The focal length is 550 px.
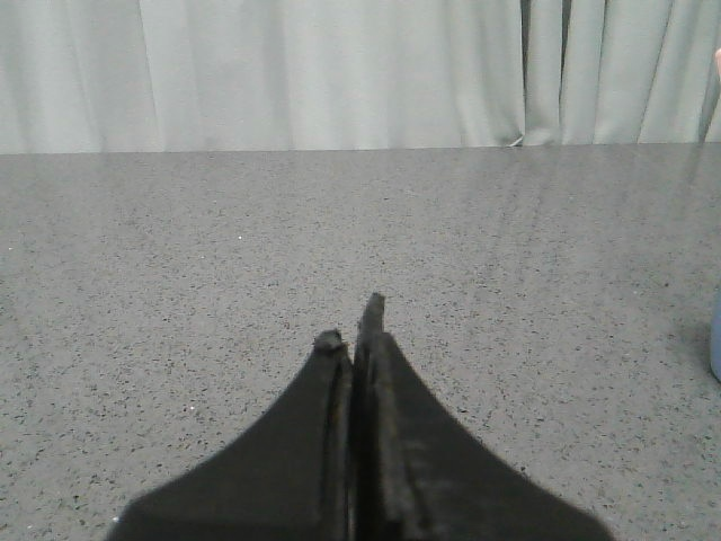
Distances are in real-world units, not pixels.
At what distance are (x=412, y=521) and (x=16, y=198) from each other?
2.351 ft

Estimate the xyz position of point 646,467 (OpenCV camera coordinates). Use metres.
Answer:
(0.160, 0.124, 0.313)

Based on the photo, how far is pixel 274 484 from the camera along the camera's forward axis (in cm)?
6.3

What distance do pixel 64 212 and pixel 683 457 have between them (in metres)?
0.609

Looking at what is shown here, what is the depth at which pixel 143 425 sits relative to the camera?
13.37 inches

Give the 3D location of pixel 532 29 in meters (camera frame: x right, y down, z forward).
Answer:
(0.229, -0.289, 0.747)

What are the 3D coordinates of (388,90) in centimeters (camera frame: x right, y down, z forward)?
(3.7, -21.8, 77.8)

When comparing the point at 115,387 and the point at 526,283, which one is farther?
the point at 526,283

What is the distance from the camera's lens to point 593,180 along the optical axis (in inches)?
27.64

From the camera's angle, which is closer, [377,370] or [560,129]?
[377,370]

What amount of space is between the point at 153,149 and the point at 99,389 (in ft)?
1.641

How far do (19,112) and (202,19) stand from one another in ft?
0.946

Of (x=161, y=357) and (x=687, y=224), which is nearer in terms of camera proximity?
(x=161, y=357)

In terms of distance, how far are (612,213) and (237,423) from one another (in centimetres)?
46.9

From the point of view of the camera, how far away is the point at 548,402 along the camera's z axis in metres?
0.356

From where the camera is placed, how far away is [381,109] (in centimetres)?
79.2

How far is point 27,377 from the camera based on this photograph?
37.8cm

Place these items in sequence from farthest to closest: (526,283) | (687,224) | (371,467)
(687,224) → (526,283) → (371,467)

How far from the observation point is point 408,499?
2.51 inches

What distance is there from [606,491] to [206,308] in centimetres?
31.0

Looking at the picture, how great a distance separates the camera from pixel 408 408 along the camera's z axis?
0.085 meters

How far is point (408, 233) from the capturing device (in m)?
0.571

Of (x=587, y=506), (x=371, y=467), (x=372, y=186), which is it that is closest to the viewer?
(x=371, y=467)
